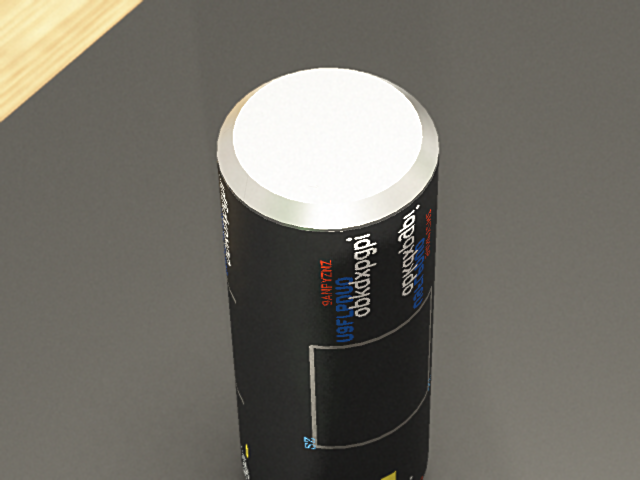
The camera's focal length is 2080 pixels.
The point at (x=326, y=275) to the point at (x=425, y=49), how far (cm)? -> Close to 23 centimetres.
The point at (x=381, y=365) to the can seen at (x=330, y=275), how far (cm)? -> Close to 4 centimetres.
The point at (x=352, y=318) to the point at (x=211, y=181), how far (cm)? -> Close to 17 centimetres.
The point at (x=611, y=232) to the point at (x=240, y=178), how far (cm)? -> Close to 20 centimetres.
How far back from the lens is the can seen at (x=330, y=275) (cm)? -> The can seen at (x=330, y=275) sits about 49 centimetres away.
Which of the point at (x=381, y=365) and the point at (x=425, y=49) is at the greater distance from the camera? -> The point at (x=425, y=49) is further.
